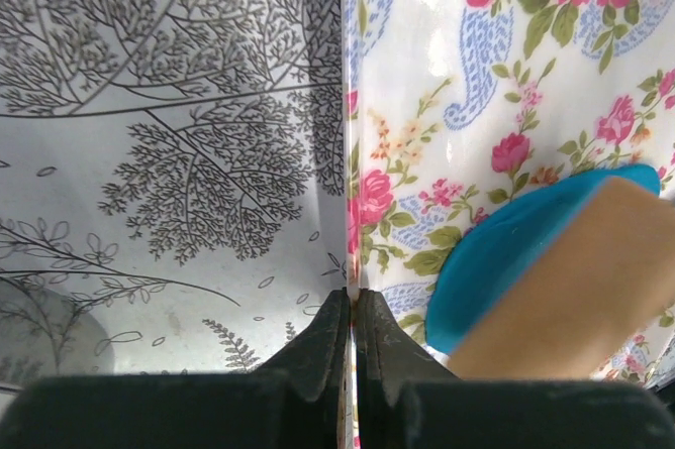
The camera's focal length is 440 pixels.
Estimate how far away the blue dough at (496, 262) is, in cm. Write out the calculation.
True size ≈ 10.1 cm
Edges: (426, 317), (623, 166)
Size in pixels = √((623 - 426)² + (317 - 166)²) = 248 px
Depth = focal length · true size / size in pixels = 440 · 10.1 / 248 = 17.9 cm
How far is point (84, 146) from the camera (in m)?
0.098
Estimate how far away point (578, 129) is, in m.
0.156
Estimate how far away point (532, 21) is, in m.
0.125
